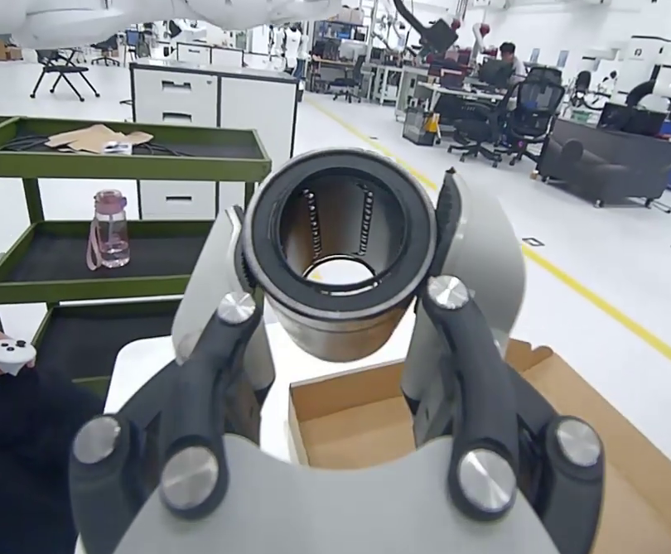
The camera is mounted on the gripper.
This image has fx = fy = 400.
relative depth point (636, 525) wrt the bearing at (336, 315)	1.1 feet
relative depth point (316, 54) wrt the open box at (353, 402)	16.6 feet
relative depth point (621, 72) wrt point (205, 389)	8.7 feet
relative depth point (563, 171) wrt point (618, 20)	-3.7 feet
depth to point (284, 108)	5.9 feet
